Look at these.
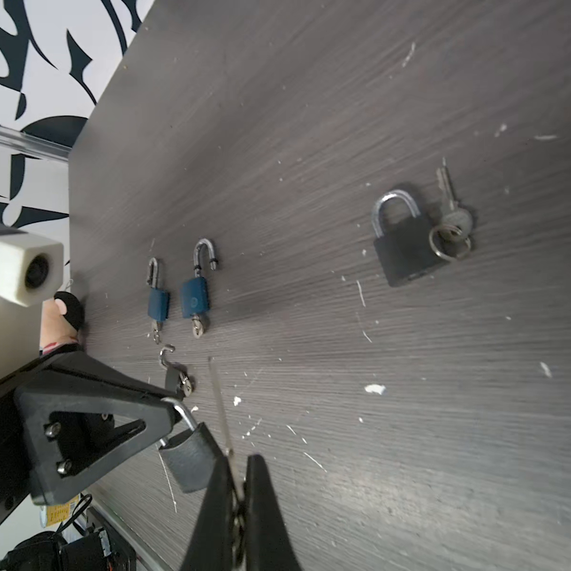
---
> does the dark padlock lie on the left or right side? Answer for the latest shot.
right
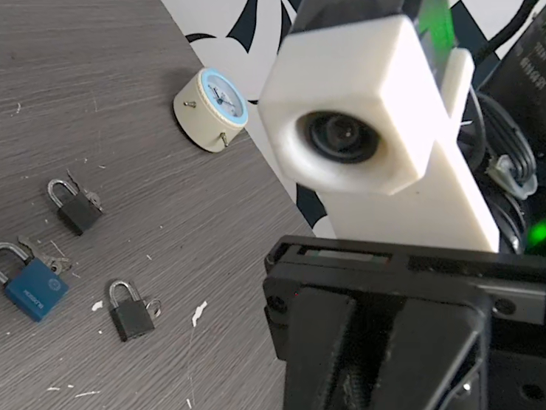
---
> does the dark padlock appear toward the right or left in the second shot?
left
